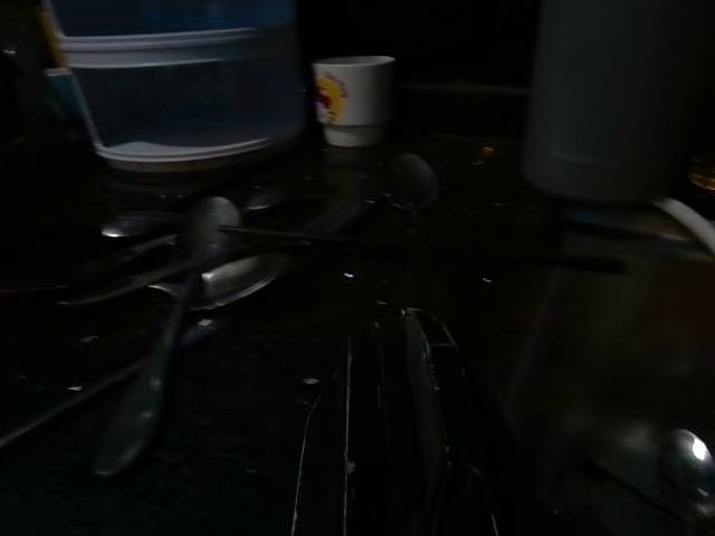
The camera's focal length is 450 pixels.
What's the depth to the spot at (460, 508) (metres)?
Depth: 0.060 metres.
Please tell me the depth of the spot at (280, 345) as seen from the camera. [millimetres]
Its depth is about 191 millimetres.
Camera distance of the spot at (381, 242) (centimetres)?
Estimated at 27.1 centimetres.
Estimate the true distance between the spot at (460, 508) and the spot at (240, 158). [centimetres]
Roughly 42.1 centimetres in a straight line.
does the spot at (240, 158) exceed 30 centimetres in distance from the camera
Yes.
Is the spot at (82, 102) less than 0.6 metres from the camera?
Yes.
